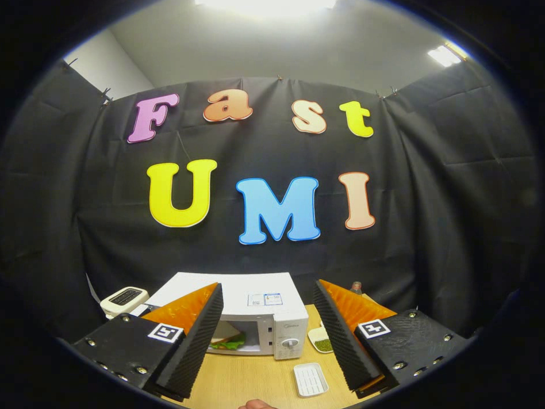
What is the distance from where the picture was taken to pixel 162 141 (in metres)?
0.659

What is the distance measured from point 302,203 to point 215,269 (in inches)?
19.13

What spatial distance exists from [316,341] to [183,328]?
593 mm

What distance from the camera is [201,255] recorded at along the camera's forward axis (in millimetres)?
690

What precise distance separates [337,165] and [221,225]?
602 millimetres

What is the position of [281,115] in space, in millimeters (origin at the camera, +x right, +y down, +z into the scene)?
(49, -477, 783)

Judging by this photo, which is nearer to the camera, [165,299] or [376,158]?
[165,299]

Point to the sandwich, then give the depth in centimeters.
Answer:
(227, 340), 40.8 centimeters

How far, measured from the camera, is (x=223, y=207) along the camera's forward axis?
2.374 ft

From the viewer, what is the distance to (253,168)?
29.62 inches

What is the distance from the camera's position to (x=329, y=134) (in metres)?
0.819

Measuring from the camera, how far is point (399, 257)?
0.780 m

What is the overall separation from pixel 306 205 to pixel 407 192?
1.911ft

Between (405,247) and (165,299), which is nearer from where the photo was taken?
(165,299)

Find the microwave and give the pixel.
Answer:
(263, 301)

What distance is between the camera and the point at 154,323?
64mm

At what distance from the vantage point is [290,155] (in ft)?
2.555

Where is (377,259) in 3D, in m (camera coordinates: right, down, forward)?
(0.547, 0.319, 0.803)

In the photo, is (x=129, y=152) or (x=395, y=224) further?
(x=395, y=224)
